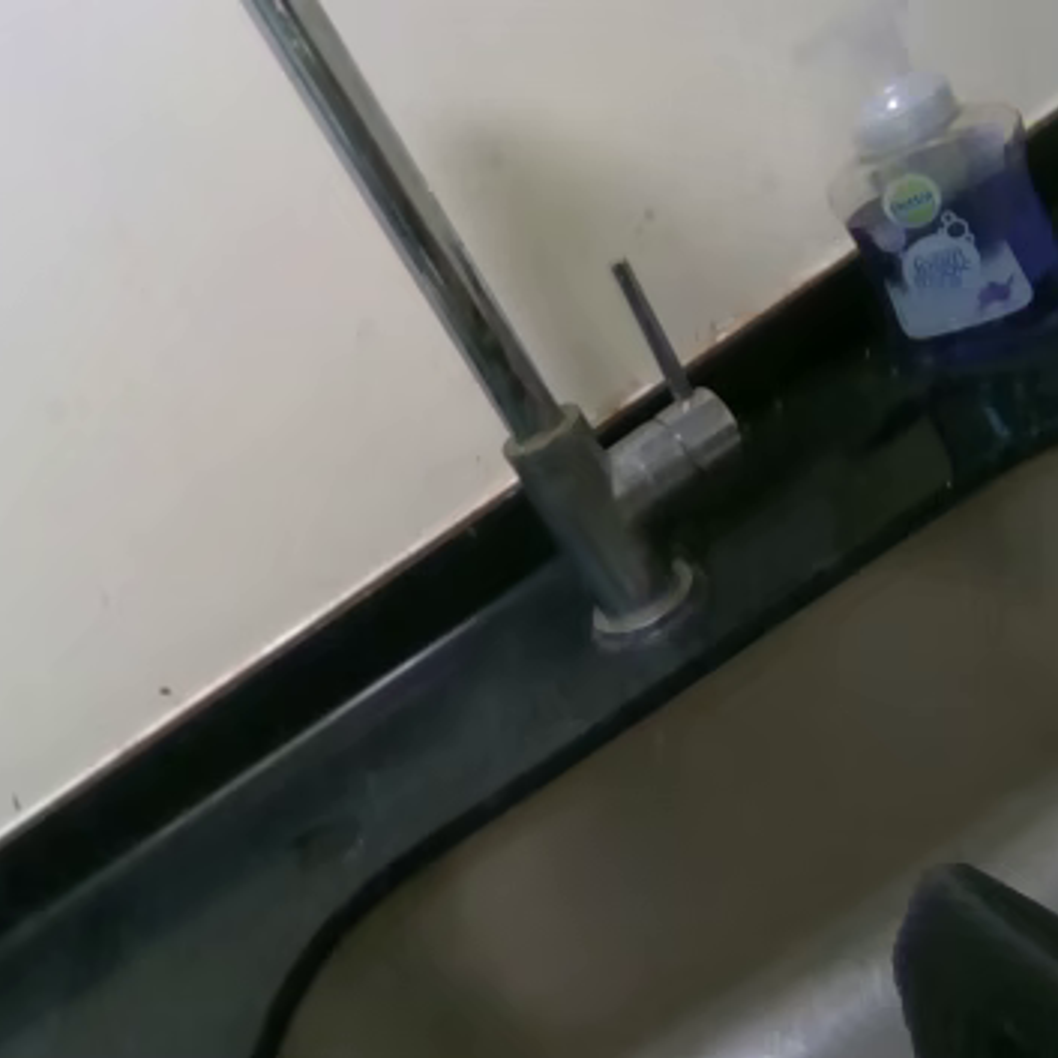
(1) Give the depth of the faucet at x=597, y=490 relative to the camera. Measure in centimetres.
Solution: around 39.2 centimetres
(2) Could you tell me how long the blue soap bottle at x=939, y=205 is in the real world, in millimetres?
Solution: around 127 millimetres
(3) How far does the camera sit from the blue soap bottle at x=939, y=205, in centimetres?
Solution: around 41.4 centimetres
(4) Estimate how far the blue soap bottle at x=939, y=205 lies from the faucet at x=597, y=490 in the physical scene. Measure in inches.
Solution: around 7.7 inches
